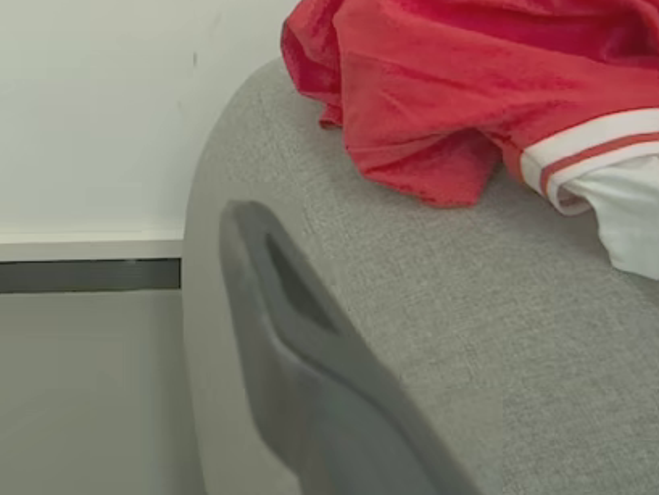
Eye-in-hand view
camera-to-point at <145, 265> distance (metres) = 0.755
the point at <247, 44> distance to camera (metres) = 0.655
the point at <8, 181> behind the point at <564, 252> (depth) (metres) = 0.337
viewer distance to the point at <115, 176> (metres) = 0.699
